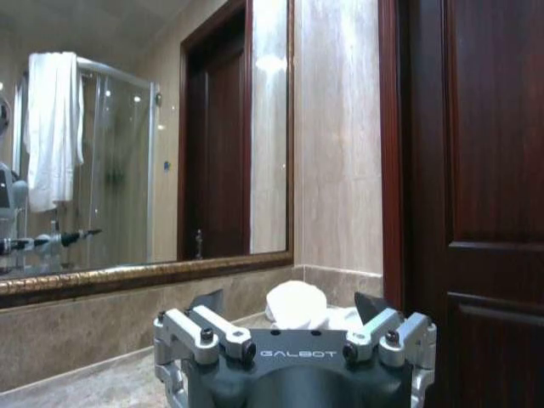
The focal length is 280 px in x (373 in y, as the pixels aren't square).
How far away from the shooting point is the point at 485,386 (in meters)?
0.887

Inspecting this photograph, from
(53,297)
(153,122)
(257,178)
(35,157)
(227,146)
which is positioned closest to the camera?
(53,297)

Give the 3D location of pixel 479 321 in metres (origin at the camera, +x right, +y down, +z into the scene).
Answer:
(0.671, 0.282, 0.904)

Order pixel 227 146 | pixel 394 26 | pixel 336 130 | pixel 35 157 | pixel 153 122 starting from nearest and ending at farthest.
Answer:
pixel 35 157
pixel 394 26
pixel 336 130
pixel 227 146
pixel 153 122

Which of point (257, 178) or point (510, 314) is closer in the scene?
point (510, 314)

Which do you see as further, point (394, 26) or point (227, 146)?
point (227, 146)

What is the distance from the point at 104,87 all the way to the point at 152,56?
1.514 m

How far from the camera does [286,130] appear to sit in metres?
1.259

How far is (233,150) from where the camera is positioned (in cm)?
169.6

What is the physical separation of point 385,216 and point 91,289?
3.020 ft

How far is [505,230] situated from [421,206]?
0.251 m

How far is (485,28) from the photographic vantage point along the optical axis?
3.057 ft

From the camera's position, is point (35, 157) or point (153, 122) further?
point (153, 122)

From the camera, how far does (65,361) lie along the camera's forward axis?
0.609m

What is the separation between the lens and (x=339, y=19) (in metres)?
1.214

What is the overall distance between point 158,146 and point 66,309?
65.82 inches

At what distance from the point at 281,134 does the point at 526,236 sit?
38.62 inches

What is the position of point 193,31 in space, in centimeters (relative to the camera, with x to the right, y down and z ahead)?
(-55.6, -89.7, 188.0)

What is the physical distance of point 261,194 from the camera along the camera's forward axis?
146.8cm

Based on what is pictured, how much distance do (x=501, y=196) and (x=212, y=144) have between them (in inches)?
59.84

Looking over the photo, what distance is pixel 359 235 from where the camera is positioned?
1.097 metres

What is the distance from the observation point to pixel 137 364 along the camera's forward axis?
0.656 meters

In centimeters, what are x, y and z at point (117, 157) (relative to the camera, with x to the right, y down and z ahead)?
(-48.1, -11.3, 84.5)
